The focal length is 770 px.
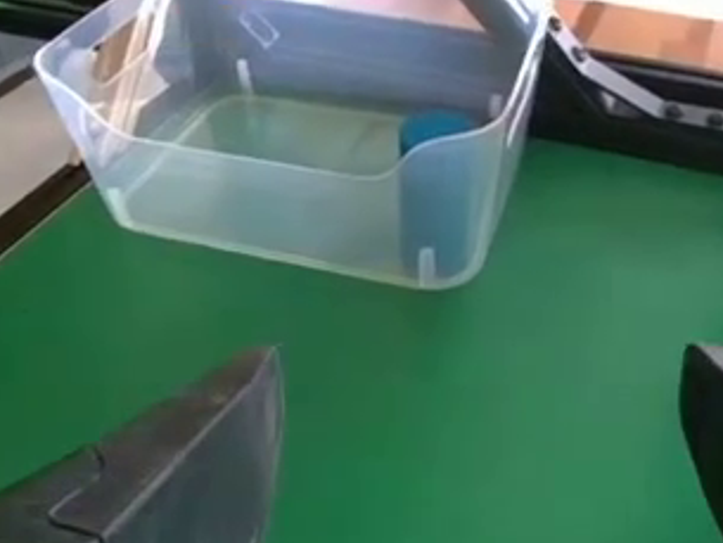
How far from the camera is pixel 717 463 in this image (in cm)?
9.3

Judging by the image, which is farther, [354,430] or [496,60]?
[496,60]

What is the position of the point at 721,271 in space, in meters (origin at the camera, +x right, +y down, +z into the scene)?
(0.153, 0.000, 0.317)

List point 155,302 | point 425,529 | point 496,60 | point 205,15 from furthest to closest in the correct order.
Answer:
point 205,15 > point 496,60 > point 155,302 > point 425,529

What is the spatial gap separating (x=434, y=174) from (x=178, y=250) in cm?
12.9

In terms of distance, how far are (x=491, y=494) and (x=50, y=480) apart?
0.200 meters

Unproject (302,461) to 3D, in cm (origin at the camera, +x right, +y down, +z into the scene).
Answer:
(-1.9, 6.4, 26.5)

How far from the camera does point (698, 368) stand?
0.321 feet

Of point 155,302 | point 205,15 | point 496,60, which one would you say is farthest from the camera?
point 205,15

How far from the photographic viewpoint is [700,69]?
40.4 cm

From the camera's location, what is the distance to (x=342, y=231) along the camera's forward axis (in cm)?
31.6

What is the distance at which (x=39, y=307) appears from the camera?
12.95 inches

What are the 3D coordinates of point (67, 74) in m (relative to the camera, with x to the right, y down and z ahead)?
(-0.122, -0.082, 0.330)

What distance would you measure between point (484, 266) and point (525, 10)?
0.122 metres

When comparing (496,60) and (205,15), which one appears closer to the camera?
(496,60)

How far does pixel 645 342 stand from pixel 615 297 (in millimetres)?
26

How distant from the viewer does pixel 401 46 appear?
39.8cm

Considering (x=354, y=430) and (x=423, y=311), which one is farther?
(x=423, y=311)

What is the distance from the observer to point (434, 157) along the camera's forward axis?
0.280m

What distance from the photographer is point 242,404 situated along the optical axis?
0.090 m

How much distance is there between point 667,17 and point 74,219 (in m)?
0.388

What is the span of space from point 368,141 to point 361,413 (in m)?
0.170

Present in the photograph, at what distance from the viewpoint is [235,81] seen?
0.437m
